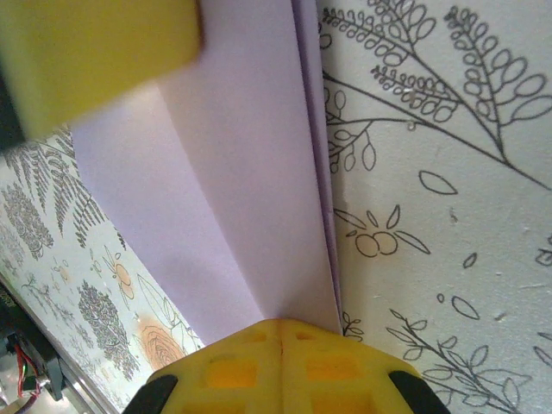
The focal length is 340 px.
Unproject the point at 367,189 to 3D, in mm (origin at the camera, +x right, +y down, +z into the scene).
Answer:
(17, -3, 64)

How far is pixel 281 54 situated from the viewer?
62 mm

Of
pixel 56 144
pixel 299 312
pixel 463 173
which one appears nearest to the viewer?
pixel 463 173

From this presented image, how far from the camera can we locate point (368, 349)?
72 mm

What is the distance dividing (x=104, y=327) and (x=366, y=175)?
0.18 m

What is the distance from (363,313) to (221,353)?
0.03 metres

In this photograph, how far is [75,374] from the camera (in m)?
0.28

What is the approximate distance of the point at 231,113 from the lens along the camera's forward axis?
7.4 centimetres

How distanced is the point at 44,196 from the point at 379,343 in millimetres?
181

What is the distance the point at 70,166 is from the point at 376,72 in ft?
0.45

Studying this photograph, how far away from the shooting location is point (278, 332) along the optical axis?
0.264 ft

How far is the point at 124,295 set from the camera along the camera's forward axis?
15.3 centimetres

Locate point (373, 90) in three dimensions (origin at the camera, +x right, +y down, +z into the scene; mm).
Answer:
(16, -20, 57)

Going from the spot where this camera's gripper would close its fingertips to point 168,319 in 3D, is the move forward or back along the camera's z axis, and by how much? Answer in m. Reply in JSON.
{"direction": "forward", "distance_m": 0.041}

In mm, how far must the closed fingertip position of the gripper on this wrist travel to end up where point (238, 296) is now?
17

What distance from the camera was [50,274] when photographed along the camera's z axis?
8.64 inches

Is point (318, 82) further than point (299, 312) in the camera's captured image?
No

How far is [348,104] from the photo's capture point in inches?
2.40

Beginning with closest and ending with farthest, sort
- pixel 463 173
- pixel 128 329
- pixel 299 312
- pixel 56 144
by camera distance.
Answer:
pixel 463 173 < pixel 299 312 < pixel 56 144 < pixel 128 329

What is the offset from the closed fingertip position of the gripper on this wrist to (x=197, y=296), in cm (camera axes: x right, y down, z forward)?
(-2.9, -0.6, 2.0)

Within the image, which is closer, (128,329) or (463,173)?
(463,173)

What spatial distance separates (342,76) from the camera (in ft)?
0.20

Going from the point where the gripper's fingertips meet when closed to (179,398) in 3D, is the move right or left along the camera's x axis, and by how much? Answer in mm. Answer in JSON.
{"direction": "left", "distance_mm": 18}

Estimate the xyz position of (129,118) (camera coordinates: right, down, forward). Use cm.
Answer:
(-4.4, -2.6, 9.9)

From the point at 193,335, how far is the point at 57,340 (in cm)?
21.8
